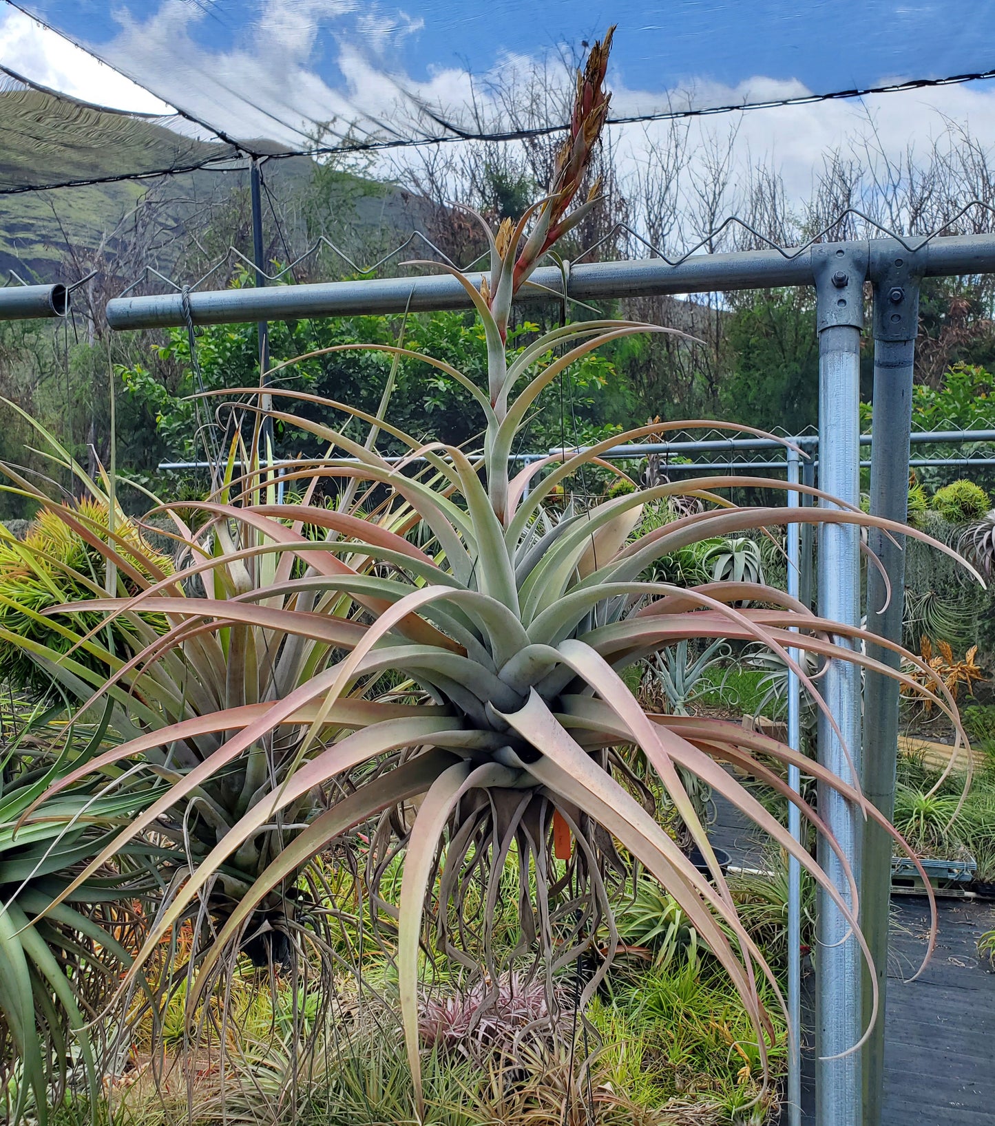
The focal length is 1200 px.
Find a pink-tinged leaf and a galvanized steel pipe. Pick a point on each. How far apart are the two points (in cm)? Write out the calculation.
Pink-tinged leaf: pixel (639, 844), depth: about 143.9 cm
Galvanized steel pipe: pixel (888, 610), depth: about 196.4 cm
Offset across the image: about 53.6 cm
Depth offset = 196.4 - 143.9 = 52.5 cm
Straight-line distance = sqrt(offset across the image^2 + depth offset^2) = sqrt(53.6^2 + 52.5^2) = 75.0 cm
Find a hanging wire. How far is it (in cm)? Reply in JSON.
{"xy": [201, 389], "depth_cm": 216.7}
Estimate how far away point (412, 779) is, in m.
1.613
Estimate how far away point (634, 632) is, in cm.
159.5
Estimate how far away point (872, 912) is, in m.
1.995
